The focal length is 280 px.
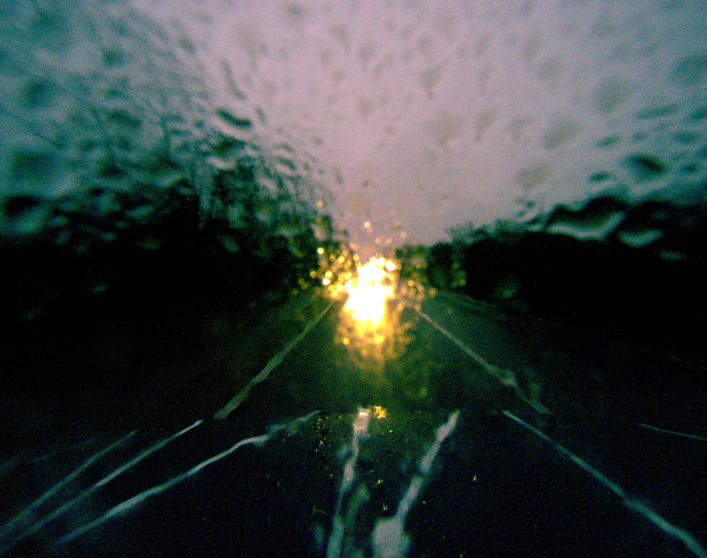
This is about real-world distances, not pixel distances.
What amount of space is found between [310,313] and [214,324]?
11.9 ft

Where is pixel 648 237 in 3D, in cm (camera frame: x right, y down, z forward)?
(1208, -169, 1079)

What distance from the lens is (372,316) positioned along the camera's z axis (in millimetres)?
9601

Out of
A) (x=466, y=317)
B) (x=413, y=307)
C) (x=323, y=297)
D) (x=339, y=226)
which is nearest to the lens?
(x=466, y=317)

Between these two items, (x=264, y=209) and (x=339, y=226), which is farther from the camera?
(x=339, y=226)

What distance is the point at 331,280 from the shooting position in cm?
4341

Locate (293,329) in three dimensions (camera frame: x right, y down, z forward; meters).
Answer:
(-1.85, 1.57, 8.71)

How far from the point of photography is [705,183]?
16.9 m

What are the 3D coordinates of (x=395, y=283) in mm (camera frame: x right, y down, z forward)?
(4461, 498, 28863)

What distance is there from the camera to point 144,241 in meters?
15.7

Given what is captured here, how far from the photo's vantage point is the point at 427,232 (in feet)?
8.11

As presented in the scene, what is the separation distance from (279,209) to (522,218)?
1627 inches

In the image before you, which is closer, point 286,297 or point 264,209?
point 286,297

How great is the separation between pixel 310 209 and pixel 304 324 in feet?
170

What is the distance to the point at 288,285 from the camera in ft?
76.9

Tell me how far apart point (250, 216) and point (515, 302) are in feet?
131

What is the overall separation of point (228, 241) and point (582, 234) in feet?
116

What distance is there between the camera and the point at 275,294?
19.8m

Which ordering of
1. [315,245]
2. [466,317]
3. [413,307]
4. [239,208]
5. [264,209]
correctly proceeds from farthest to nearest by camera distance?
[315,245]
[264,209]
[239,208]
[413,307]
[466,317]

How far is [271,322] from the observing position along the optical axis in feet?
33.7

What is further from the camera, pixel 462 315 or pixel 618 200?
pixel 618 200

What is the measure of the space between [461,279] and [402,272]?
4763cm

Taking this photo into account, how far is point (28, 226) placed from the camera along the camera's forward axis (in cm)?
1142
